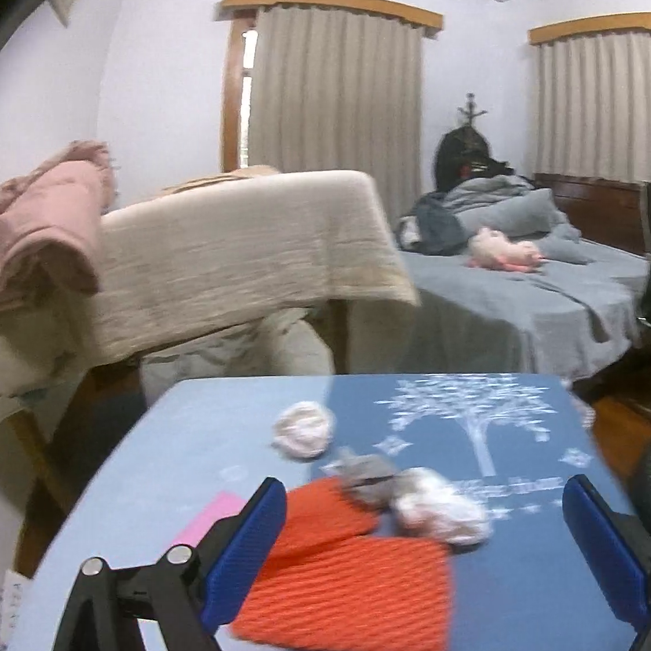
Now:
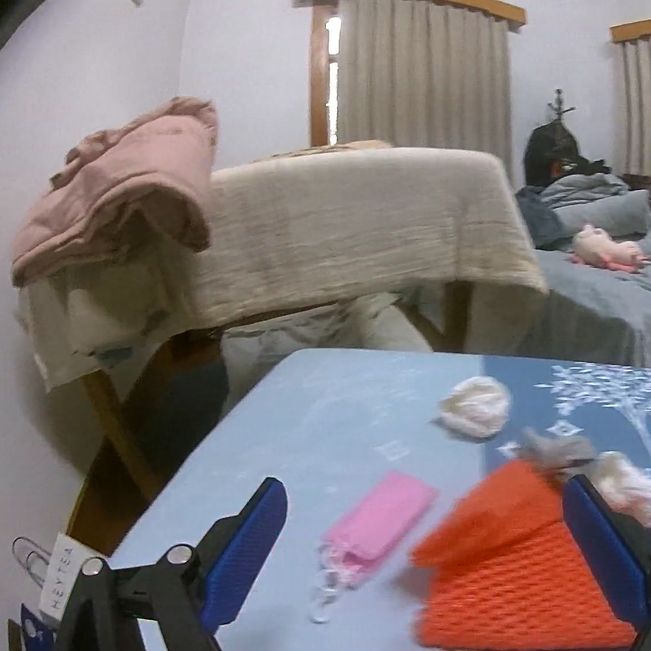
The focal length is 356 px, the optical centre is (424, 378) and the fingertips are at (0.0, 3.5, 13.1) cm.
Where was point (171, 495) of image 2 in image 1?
[73, 523]
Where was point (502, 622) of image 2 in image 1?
[291, 622]
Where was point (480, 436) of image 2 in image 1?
[306, 456]
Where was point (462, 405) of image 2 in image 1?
[288, 429]
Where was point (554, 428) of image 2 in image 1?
[381, 444]
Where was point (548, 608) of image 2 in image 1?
[332, 614]
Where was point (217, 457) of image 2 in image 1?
[105, 487]
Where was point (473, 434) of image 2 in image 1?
[299, 455]
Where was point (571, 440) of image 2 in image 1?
[366, 460]
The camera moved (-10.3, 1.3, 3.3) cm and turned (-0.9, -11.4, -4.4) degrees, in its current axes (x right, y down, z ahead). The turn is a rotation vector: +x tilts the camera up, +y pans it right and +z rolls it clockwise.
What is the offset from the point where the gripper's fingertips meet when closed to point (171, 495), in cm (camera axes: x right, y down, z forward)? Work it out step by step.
Match in image 1: (73, 523)
Lens distortion: too large to triangulate
Depth ~ 25.0 cm
Right of the camera ~ -23.0 cm
Down from the camera ~ 10.6 cm
From the fingertips = (right, down, depth) - fingertips = (-23.0, 10.6, 25.0) - (0.0, 3.5, 13.1) = (-23.0, 7.1, 11.9) cm
Is that point where the fingertips would close? no
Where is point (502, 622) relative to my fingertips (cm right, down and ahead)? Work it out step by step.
Match in image 1: (291, 622)
Lens distortion: too large to triangulate
Depth ~ 15.8 cm
Right of the camera ~ 4.3 cm
Down from the camera ~ 13.3 cm
From the fingertips = (right, down, depth) - fingertips = (4.3, 13.3, 15.8) - (0.0, 3.5, 13.1) = (4.3, 9.8, 2.7) cm
Is that point where the fingertips would close? no
